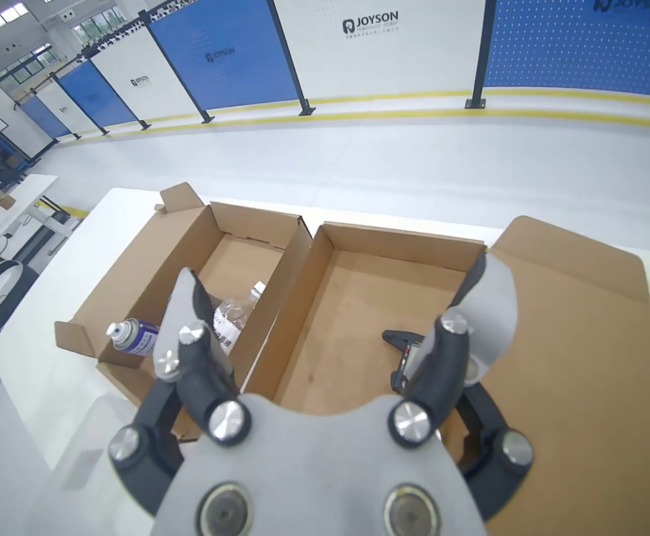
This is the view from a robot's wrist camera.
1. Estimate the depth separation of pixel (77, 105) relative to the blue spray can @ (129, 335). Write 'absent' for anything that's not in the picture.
3.63 metres
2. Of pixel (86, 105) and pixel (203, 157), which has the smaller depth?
Pixel (203, 157)
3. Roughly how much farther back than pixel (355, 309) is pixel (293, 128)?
1.98 metres
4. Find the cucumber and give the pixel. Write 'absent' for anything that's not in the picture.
absent
